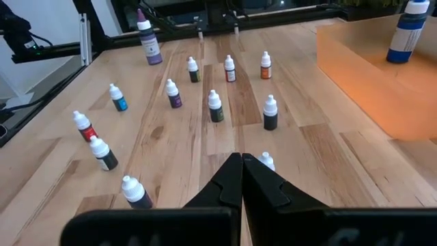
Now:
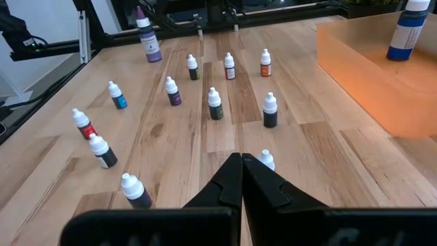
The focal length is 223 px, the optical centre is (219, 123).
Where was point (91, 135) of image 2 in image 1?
[92, 138]
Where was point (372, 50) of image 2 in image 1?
[372, 53]
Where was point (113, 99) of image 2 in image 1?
[114, 101]
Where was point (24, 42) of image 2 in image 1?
[26, 45]
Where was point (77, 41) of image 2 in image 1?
[78, 43]
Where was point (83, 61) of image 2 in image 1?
[84, 63]
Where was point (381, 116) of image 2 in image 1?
[381, 118]
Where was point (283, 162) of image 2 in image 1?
[283, 164]
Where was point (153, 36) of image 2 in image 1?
[154, 38]
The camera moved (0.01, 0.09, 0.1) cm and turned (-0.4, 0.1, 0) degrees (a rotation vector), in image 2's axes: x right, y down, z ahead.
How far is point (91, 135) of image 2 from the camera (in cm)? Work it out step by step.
In image 1: (92, 138)
Lens distortion: small
With the camera's turn undone = (92, 138) rotated by (0.4, -0.1, 0) degrees = (92, 136)
Disparity in x = 92 - 91 = 1 px, too small to triangulate
Estimated depth ≈ 26.0 cm
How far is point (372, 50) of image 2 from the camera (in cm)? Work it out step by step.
In image 1: (372, 53)
Lens distortion: small
With the camera's turn undone = (372, 53) rotated by (0.4, -0.1, 0) degrees = (372, 51)
Disparity in y = 51 - 50 = 1 px, too small to triangulate
Estimated depth ≈ 42.1 cm
